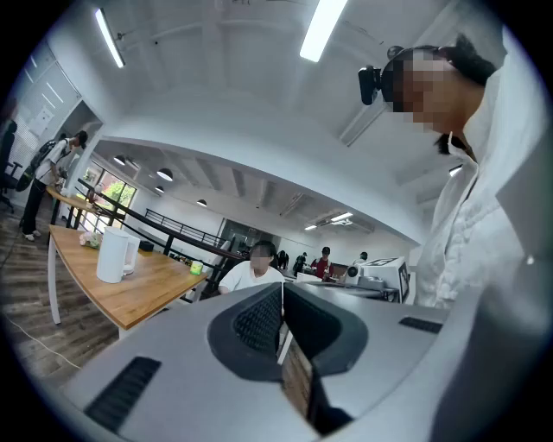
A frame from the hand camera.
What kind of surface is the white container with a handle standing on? A light-brown wooden tabletop
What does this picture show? It is a fisheye view from a gripper in a bright indoor workspace, with several people and wooden tables around.
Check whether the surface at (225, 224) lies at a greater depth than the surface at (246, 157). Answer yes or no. yes
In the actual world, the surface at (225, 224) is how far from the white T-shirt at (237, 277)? 18.0 feet
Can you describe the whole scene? A fisheye camera looks over a grey gripper with dark jaws in a large indoor room with a white ceiling and strip lights. A person in white wearing a head-mounted device is close by on the right, while other people sit or stand further back. On the left, a white container with a handle stands on a wooden table, and dark railings run behind it.
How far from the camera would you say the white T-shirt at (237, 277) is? 3.3 feet
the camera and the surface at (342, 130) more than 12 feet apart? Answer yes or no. no
